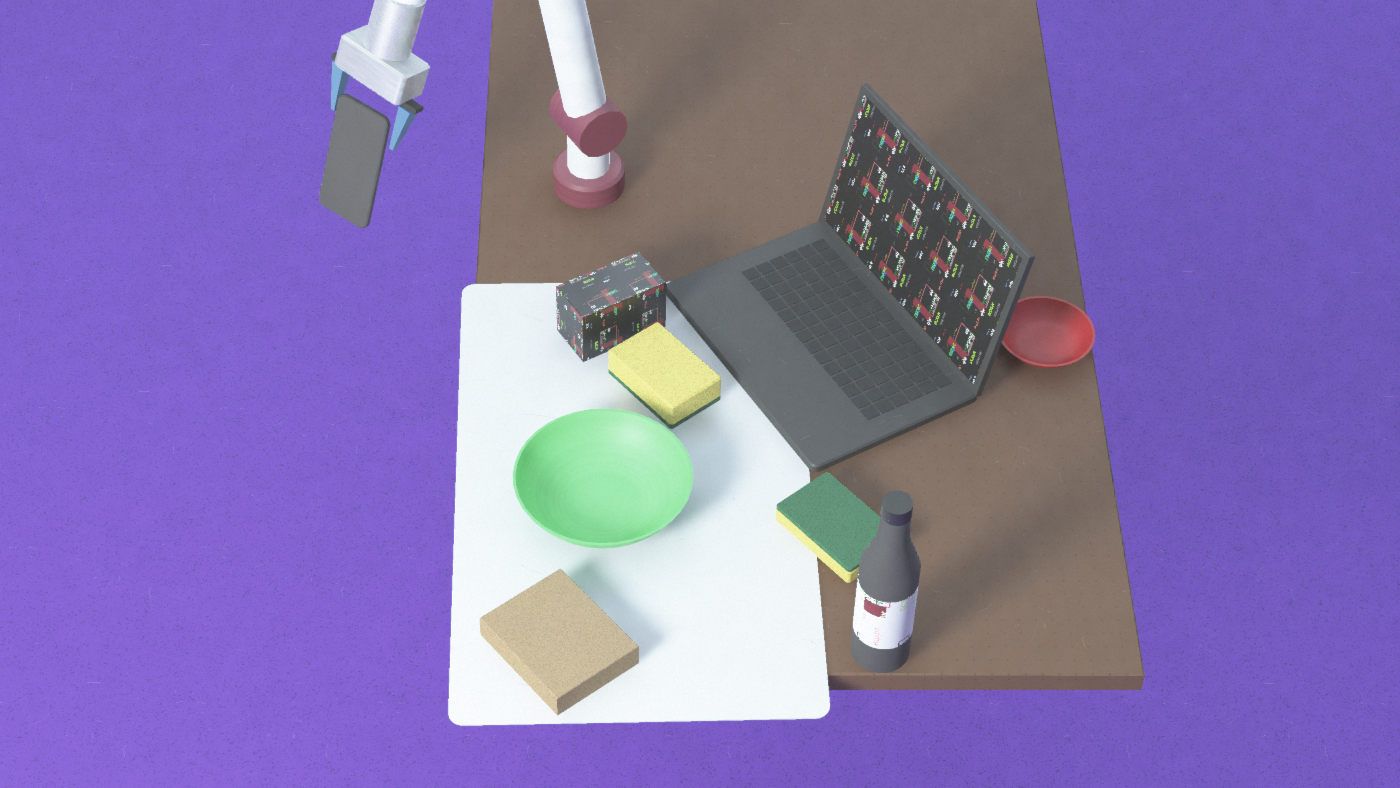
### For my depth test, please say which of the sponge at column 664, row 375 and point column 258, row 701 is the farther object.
Point column 258, row 701, by depth.

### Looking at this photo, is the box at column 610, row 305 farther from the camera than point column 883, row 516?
Yes

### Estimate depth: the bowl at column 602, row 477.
9.1 ft.

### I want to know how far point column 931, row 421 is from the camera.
It's roughly 9.4 ft from the lens.

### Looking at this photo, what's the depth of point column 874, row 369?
It's about 9.5 ft away.

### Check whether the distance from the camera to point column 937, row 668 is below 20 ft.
Yes

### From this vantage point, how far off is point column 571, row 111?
About 9.8 ft.

